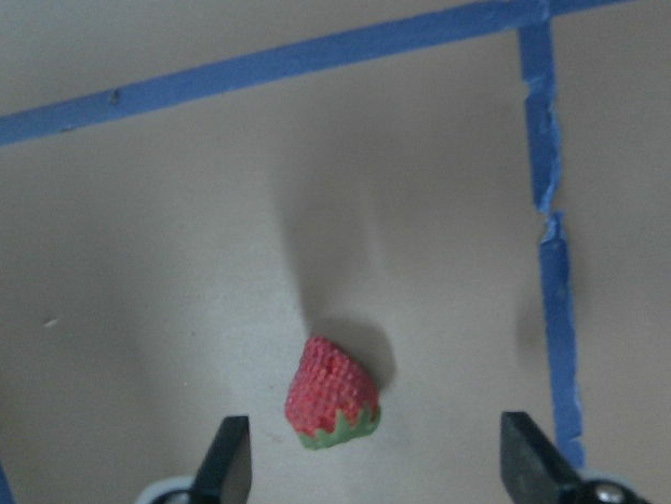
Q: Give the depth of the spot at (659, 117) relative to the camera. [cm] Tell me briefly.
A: The estimated depth of the spot at (659, 117) from the camera is 18.1 centimeters.
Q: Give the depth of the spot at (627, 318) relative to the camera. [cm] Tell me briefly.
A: The estimated depth of the spot at (627, 318) from the camera is 19.8 centimeters.
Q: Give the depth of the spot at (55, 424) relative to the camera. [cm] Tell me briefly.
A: The estimated depth of the spot at (55, 424) from the camera is 23.7 centimeters.
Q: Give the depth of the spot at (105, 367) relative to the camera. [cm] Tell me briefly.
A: The estimated depth of the spot at (105, 367) from the camera is 22.7 centimeters.
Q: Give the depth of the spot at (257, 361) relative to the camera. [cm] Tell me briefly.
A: The estimated depth of the spot at (257, 361) from the camera is 21.8 centimeters.
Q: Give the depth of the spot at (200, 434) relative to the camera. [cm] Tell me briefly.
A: The estimated depth of the spot at (200, 434) from the camera is 23.0 centimeters.
